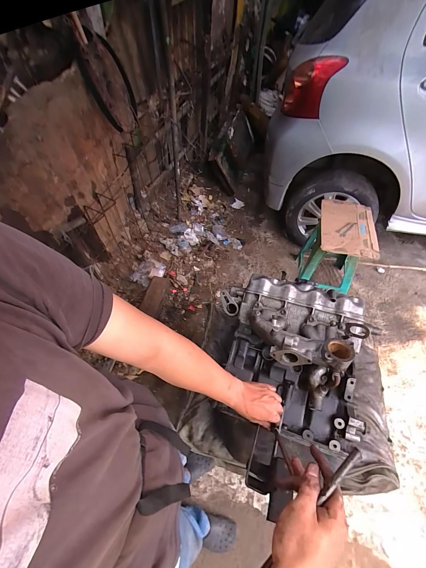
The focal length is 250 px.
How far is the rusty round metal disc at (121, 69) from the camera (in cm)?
99.4
